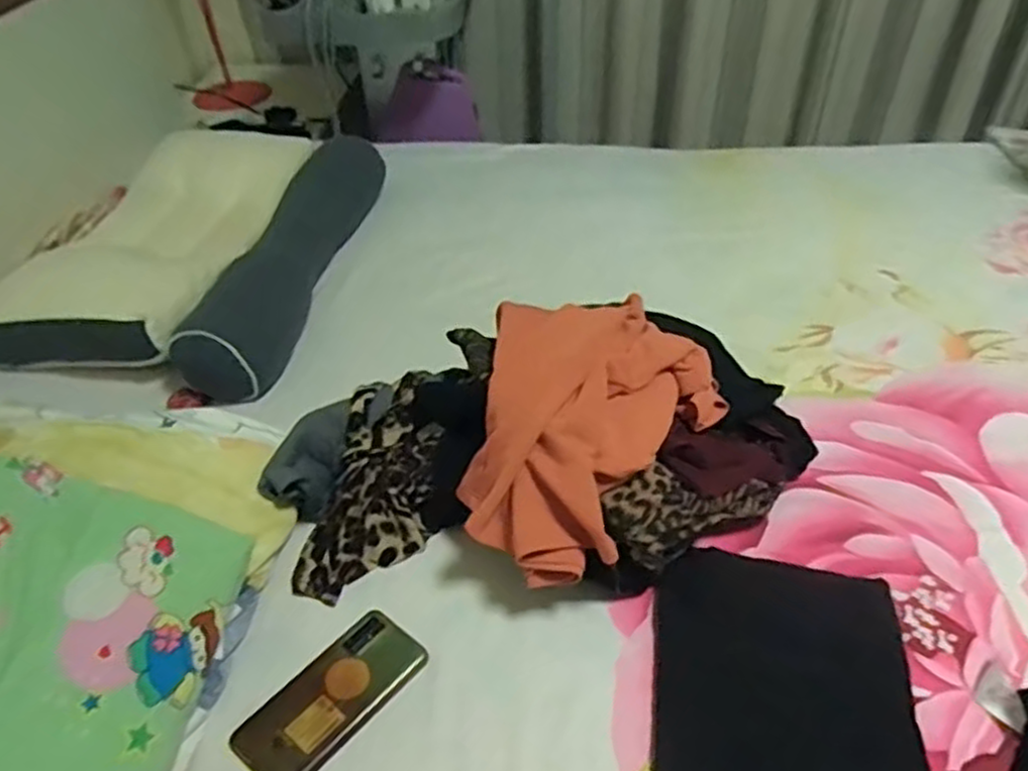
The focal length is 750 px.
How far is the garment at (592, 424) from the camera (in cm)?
69.1
